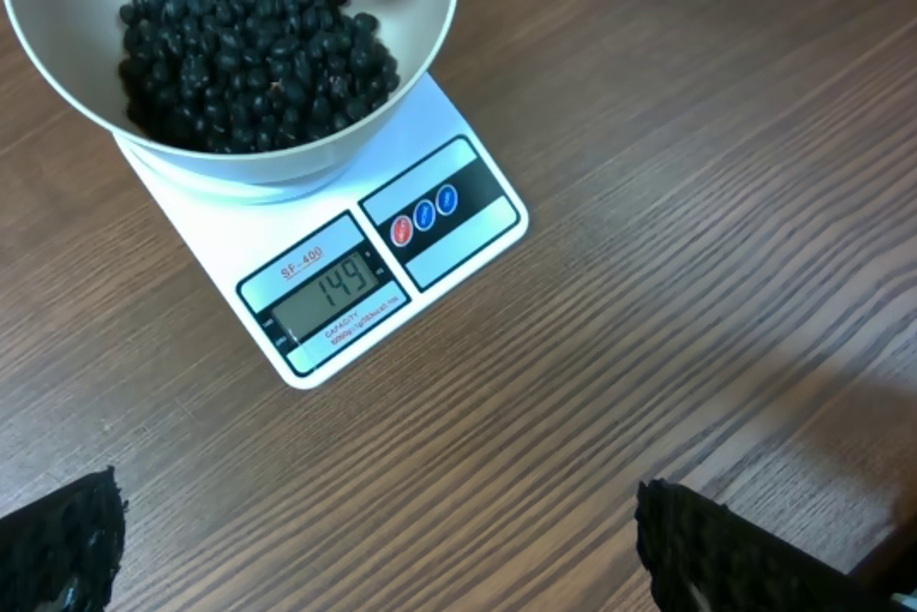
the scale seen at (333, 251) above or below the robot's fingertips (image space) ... Above
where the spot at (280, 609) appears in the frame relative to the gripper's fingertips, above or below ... Below
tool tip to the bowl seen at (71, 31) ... 23.2 cm
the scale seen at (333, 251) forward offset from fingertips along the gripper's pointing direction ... 18.7 cm
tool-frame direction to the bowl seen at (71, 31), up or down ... Up
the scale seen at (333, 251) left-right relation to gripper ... Left
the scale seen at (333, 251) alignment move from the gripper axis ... 3.0 cm to the left; 2.2 cm down
